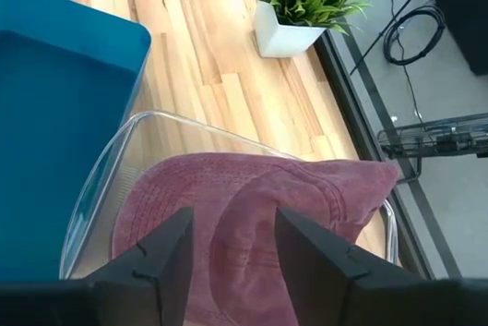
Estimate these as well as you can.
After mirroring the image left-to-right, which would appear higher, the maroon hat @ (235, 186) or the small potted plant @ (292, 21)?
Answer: the small potted plant
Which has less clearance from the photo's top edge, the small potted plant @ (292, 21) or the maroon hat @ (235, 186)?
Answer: the small potted plant
